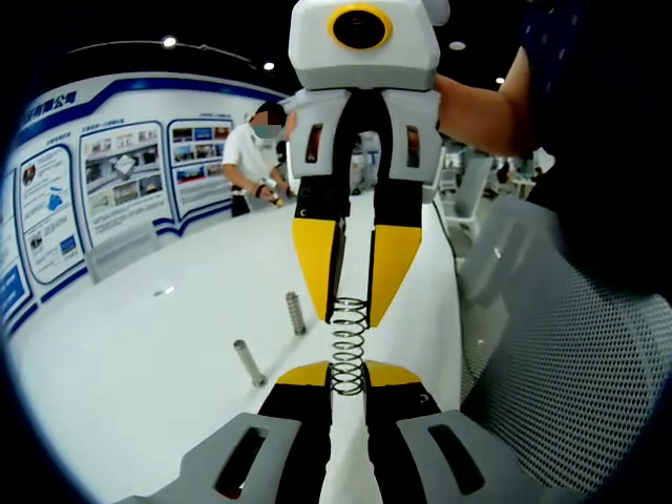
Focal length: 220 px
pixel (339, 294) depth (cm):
34.9
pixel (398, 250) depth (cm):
9.1
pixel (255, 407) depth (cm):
16.5
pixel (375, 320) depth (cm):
9.6
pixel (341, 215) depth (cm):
10.6
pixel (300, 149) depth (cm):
10.2
